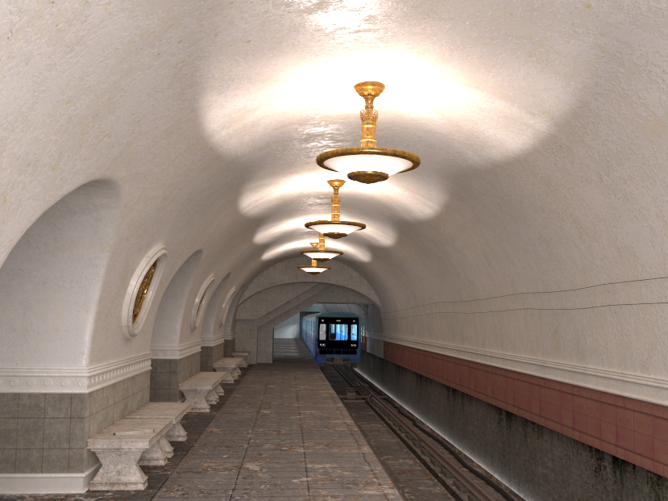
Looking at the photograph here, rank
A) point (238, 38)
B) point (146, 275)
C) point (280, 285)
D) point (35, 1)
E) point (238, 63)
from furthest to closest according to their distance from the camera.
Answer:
point (280, 285) > point (146, 275) > point (238, 63) > point (238, 38) > point (35, 1)

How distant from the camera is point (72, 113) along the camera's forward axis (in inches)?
177

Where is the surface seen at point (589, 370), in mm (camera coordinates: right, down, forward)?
(3038, 1427, 8342)

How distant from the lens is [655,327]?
6.78 meters

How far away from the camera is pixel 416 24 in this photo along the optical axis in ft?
18.1

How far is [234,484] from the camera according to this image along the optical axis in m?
7.48

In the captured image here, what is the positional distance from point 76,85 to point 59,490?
4497 mm

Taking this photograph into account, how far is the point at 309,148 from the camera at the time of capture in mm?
9363

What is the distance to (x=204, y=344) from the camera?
1909 cm

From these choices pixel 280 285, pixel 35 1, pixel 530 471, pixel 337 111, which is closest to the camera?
pixel 35 1

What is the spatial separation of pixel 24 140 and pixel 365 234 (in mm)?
13455

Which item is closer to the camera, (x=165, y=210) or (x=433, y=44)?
(x=433, y=44)

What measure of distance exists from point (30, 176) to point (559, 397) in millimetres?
7241

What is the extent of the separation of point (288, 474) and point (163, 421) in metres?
1.68

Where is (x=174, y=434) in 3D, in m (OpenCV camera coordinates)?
(-2.25, 2.59, 10.11)

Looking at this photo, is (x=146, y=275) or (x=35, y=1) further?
(x=146, y=275)

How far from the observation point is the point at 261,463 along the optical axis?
8.58m

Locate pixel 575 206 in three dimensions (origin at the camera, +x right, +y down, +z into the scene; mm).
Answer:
(2542, -467, 7430)

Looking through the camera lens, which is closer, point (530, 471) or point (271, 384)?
point (530, 471)

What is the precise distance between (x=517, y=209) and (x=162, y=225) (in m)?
4.32

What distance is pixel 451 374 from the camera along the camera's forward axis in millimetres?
15567

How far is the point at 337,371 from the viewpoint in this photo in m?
39.1

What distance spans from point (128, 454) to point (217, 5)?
4.70 m
